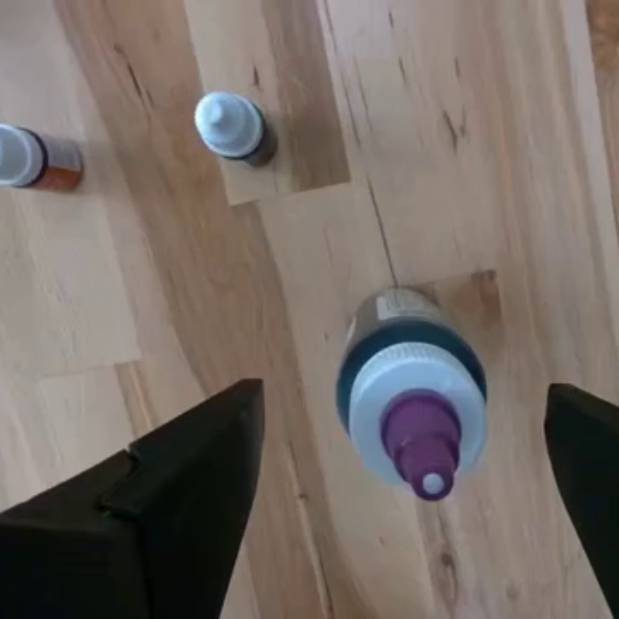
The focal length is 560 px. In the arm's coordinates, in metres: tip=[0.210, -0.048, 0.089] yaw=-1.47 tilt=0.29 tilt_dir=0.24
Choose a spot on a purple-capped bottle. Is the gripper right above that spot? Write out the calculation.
Purple-capped bottle: at (410, 399)
Spot straight below the gripper: (416, 411)
Gap right in the image ≈ -0.002 m
Gap up in the image ≈ 0.004 m
Image right, in the arm's axes = (cos(yaw), sin(yaw)) = (cos(-1.47), sin(-1.47)) = (0.101, -0.995)
Image up, in the arm's axes = (-sin(yaw), cos(yaw)) = (0.995, 0.101)
Move = gap right × image right + gap up × image up = -0.002 × (0.101, -0.995) + 0.004 × (0.995, 0.101) = (0.004, 0.002) m
Goal = tip + move = (0.210, -0.048) + (0.004, 0.002) = (0.214, -0.046) m
Length of the move = √(0.004² + 0.002²) = 0.004 m
Lined up (within 0.02 m)? 0.004 < 0.02, so yes
